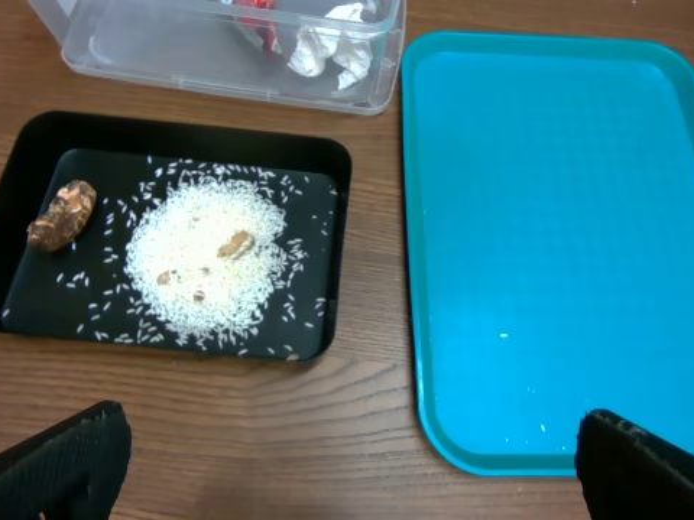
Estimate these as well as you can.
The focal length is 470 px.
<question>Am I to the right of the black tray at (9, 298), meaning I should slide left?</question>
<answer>yes</answer>
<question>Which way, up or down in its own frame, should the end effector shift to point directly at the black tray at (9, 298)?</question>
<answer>down</answer>
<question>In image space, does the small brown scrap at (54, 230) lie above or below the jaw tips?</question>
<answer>above</answer>
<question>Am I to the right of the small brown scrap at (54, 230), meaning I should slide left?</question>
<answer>yes</answer>
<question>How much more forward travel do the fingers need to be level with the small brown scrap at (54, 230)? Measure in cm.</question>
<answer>about 25.9 cm</answer>
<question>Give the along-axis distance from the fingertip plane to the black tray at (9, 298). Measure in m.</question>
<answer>about 0.239 m</answer>
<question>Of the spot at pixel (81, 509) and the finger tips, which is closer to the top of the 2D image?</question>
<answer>the finger tips</answer>
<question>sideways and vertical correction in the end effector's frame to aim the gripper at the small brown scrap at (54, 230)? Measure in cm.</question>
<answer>left: 23.0 cm / down: 6.3 cm</answer>
